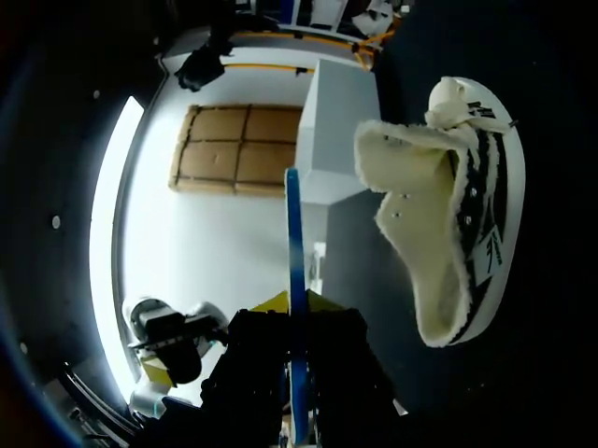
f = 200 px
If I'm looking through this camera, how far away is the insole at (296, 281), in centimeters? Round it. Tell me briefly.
The distance from the camera to the insole at (296, 281) is 8 centimeters.
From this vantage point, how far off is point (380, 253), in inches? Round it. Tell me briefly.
Relative to the camera, point (380, 253) sits at a depth of 13 inches.
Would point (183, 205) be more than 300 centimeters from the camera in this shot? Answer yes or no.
No
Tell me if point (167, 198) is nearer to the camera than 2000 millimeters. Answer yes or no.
Yes
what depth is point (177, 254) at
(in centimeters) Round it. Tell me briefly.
Point (177, 254) appears at a camera distance of 139 centimeters.
